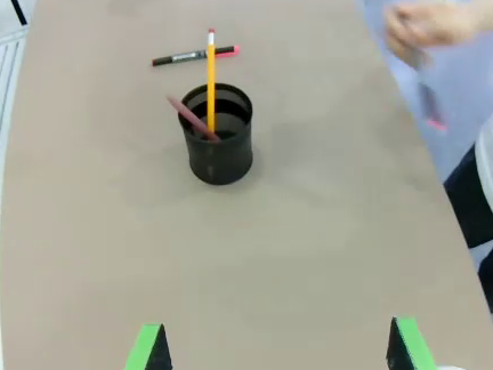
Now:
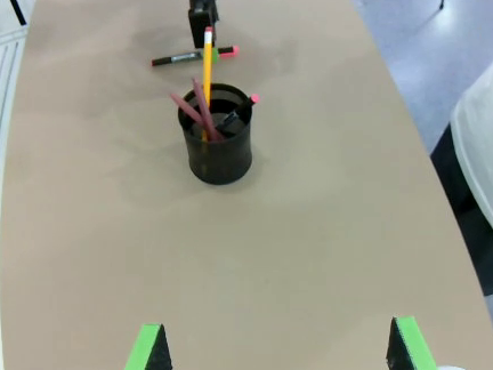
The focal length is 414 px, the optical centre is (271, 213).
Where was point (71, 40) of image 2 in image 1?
[71, 40]
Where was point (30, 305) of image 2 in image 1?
[30, 306]
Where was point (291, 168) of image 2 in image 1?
[292, 168]
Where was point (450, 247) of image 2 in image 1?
[451, 248]
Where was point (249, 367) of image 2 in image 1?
[249, 368]
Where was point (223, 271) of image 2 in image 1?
[223, 272]
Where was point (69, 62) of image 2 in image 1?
[69, 62]
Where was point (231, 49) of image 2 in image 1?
[232, 49]
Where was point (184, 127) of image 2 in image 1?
[184, 127]
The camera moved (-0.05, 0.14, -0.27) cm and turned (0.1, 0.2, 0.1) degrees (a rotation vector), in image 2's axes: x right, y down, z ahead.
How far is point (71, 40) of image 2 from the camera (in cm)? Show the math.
In image 1: (71, 40)
Lens distortion: too large to triangulate
Depth by eye ≈ 61.7 cm
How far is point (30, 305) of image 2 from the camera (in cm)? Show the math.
In image 1: (30, 306)
Lens distortion: too large to triangulate
Depth by eye ≈ 44.0 cm
